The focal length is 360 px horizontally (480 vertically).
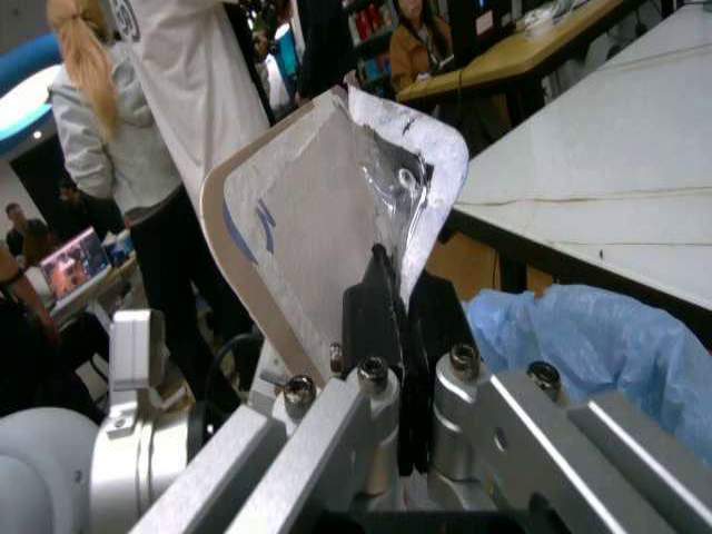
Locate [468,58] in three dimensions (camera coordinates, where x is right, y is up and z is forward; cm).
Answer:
(54.6, 72.3, 162.9)

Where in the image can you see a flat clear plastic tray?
[334,211]

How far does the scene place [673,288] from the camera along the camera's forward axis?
27.4cm

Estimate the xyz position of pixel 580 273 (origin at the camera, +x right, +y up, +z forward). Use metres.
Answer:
(0.234, -0.002, 0.360)

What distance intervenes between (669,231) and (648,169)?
10.9 centimetres

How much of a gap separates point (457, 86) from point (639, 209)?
124.7cm

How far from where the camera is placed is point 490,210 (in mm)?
503

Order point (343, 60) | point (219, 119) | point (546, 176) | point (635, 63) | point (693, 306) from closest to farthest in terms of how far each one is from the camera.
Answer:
1. point (693, 306)
2. point (546, 176)
3. point (635, 63)
4. point (219, 119)
5. point (343, 60)

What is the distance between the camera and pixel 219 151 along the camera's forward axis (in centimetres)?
104.9

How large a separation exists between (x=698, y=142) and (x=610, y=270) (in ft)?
0.627

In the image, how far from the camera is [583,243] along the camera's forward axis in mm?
358

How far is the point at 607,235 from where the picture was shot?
350mm

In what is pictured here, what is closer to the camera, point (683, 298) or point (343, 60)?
point (683, 298)

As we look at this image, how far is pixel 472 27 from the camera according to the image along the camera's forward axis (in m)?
1.593

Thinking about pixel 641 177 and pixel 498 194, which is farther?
pixel 498 194

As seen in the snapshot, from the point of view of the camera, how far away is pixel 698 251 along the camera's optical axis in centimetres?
28.6

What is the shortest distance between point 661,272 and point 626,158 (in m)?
0.189

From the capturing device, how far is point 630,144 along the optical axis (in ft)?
1.470
